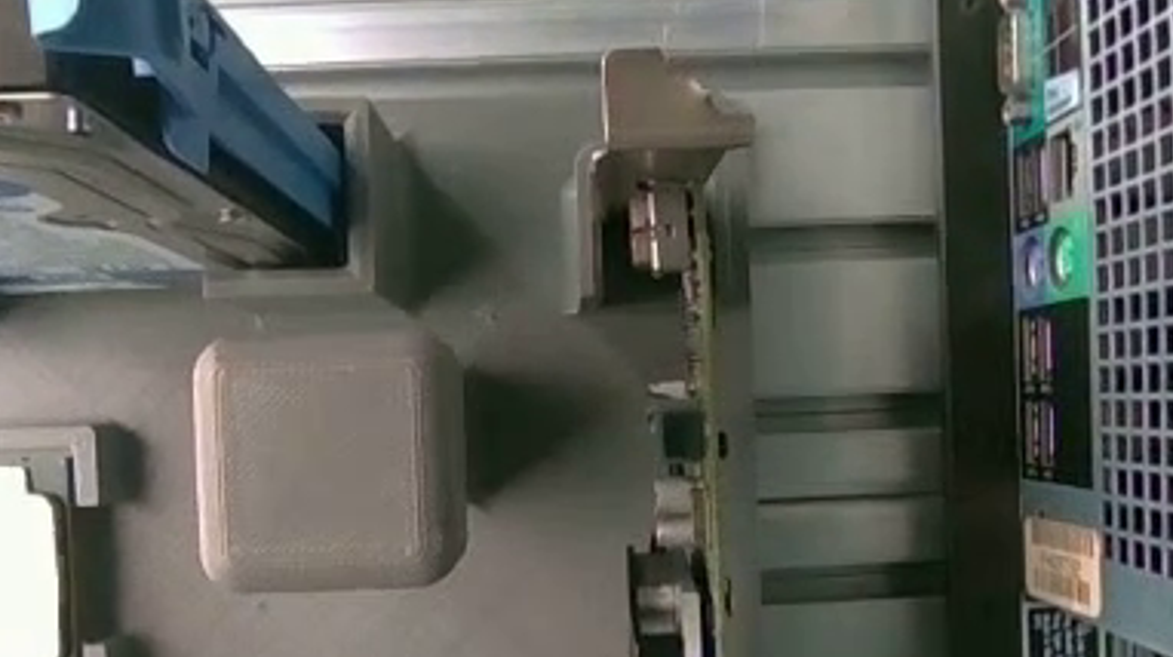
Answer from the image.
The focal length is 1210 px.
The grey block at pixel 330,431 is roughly one inch across.
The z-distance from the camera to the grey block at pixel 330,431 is five inches.
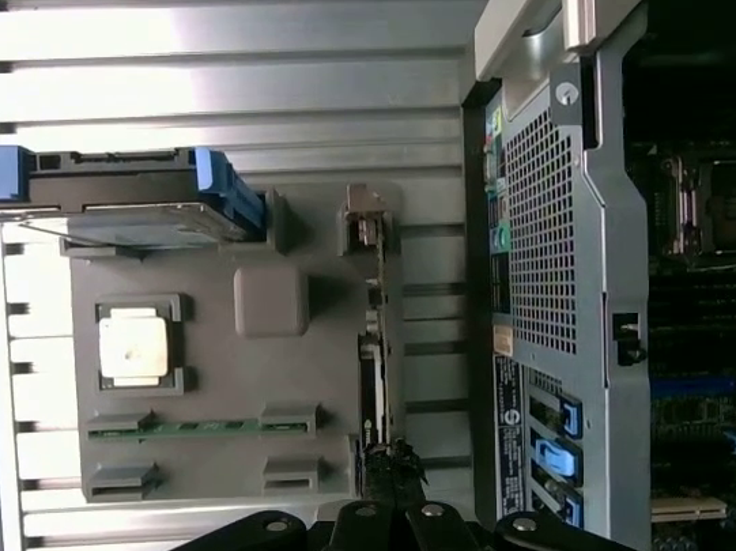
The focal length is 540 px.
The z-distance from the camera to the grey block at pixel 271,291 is nine inches.
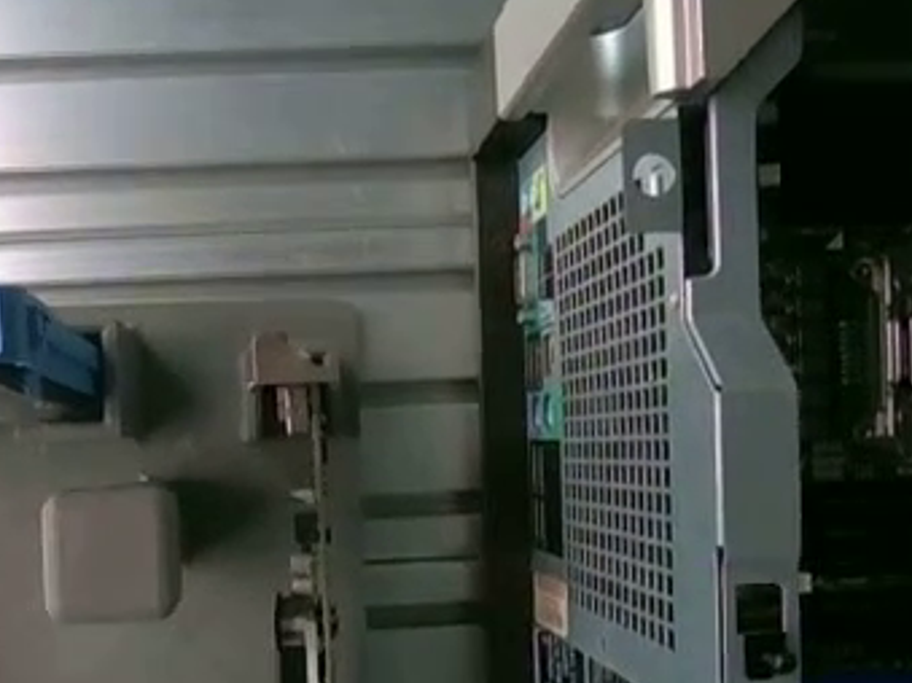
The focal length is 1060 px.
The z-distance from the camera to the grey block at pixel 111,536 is nine inches.
